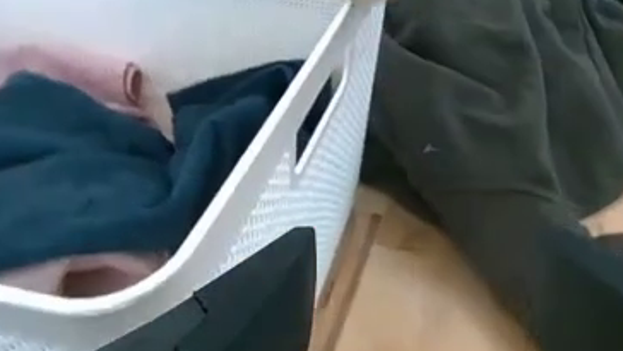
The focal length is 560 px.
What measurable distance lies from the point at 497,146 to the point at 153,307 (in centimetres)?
31.4

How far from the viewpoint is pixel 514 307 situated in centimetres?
36.8

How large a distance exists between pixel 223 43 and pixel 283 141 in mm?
227

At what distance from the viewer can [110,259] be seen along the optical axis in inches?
11.17

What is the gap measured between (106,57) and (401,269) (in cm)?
27.8

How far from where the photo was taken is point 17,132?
337mm

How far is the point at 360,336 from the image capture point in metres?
0.376

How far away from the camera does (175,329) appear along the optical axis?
67mm

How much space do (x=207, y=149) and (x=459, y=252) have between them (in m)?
0.213

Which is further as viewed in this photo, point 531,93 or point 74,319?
point 531,93

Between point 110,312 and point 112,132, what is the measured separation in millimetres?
253

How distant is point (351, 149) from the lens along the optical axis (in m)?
0.364

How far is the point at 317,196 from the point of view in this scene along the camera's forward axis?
0.963ft

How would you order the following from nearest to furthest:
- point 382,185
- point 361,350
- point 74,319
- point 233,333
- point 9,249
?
point 233,333 → point 74,319 → point 9,249 → point 361,350 → point 382,185

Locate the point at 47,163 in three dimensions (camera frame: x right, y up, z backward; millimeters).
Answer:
(-143, 7, -321)

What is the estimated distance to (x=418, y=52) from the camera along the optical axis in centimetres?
45.1

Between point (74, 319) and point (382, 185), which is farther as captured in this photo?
point (382, 185)

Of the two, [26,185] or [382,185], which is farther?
[382,185]

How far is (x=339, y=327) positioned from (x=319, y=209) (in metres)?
0.112

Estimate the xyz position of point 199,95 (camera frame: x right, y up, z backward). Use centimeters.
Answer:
(-8.1, 5.9, -41.8)

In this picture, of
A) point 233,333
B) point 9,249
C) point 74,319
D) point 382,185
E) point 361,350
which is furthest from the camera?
point 382,185

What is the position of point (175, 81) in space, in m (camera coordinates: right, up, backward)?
(-0.103, 0.073, -0.438)

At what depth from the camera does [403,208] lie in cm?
45.8
